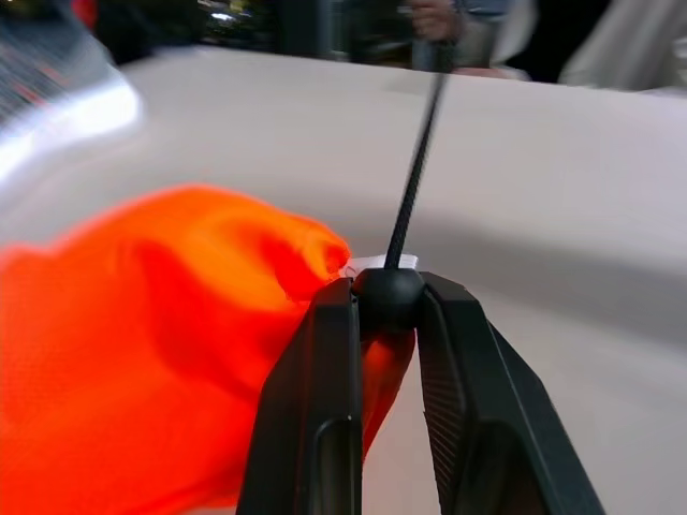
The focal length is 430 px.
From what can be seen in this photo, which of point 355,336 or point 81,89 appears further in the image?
point 81,89

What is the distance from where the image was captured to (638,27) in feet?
2.718

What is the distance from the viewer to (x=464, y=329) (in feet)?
0.239

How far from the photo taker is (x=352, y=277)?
10.2 cm

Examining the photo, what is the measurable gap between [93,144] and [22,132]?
5.9 centimetres

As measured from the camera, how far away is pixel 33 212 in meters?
0.273

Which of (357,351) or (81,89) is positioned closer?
(357,351)

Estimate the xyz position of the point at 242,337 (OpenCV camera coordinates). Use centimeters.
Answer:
(-2.5, 1.9, 10.3)

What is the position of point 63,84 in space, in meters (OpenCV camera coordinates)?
(-0.219, -0.137, 0.327)

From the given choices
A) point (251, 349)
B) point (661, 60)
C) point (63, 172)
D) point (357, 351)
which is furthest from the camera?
point (661, 60)

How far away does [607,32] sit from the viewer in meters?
0.849

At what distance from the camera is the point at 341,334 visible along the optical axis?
0.072 m

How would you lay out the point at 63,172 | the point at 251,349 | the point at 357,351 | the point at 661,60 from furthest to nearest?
the point at 661,60 → the point at 63,172 → the point at 251,349 → the point at 357,351

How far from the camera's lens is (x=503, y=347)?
7.3cm

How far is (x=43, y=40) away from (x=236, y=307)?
331mm

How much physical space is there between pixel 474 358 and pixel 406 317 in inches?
0.94

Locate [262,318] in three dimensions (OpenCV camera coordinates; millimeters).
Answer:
(-20, 14, 104)

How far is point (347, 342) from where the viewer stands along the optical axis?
2.74 inches

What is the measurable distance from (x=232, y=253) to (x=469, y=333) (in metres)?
0.068

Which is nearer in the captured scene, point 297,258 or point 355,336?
point 355,336

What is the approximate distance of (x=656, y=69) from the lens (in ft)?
2.723

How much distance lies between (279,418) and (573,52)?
105.6cm

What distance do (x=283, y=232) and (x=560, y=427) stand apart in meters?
0.076
